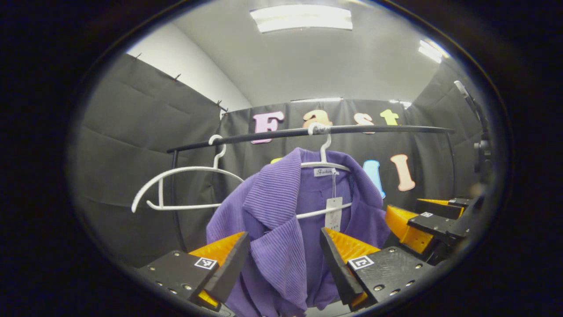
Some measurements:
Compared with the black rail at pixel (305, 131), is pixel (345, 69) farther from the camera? yes
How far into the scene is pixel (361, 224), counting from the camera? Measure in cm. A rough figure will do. approximately 24 cm
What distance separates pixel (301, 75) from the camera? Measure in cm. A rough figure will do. approximately 192 cm
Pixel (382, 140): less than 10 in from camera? no
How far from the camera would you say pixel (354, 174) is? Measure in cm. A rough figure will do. approximately 27 cm
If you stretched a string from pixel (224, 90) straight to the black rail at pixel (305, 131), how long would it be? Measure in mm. approximately 2157 mm
